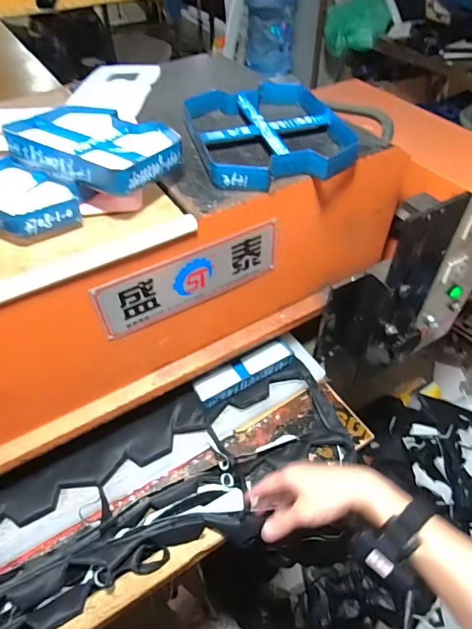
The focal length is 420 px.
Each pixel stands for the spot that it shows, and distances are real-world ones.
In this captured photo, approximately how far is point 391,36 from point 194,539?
6.580 ft

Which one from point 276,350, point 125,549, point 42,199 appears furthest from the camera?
point 276,350

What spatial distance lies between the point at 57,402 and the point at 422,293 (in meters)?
0.695

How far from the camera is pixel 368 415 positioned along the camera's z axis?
4.873 feet

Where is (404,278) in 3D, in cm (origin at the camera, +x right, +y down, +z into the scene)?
(31.1, -6.7, 76.4)

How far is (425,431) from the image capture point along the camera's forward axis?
51.84 inches

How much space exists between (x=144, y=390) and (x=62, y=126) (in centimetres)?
41.2

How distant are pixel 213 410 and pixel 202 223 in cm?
34.9

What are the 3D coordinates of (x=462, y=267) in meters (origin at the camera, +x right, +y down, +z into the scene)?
(0.453, -0.095, 0.830)

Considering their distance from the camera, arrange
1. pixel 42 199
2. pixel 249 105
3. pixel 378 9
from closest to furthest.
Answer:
1. pixel 42 199
2. pixel 249 105
3. pixel 378 9

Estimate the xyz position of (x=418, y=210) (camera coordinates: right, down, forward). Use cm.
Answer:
(28.4, -16.3, 64.8)

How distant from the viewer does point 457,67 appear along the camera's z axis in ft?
4.958

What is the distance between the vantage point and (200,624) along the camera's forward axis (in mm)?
1330

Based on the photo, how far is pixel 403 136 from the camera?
34.22 inches

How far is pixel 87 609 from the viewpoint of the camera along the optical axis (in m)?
0.557

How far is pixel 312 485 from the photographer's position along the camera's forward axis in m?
0.504

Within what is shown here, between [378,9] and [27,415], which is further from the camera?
[378,9]

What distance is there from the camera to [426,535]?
16.52 inches

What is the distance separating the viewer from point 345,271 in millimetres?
795

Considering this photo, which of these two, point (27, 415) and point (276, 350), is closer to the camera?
point (27, 415)

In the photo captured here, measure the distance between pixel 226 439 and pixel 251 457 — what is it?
0.055 meters

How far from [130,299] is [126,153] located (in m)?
0.189

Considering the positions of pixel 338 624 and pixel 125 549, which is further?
pixel 338 624
